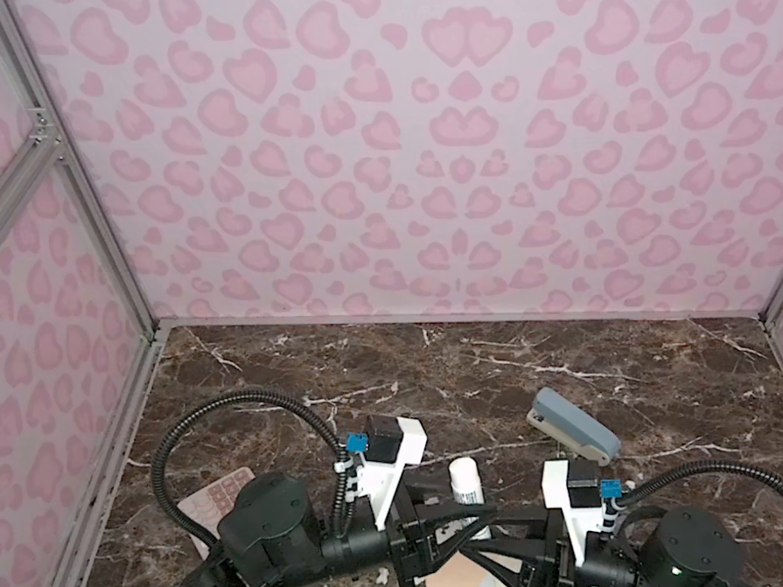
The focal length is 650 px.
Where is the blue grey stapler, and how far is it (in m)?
(551, 413), 1.032 m
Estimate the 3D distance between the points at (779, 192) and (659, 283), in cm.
24.2
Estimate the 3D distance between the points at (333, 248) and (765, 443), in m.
0.788
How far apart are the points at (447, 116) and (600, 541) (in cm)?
67.0
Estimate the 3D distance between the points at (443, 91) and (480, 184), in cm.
16.4
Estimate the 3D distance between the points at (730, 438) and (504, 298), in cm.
45.8
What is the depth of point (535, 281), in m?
1.209
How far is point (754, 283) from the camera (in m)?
1.210
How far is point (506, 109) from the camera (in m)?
0.964
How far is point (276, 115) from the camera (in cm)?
96.8
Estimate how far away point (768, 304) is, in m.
1.240
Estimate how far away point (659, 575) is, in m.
0.536
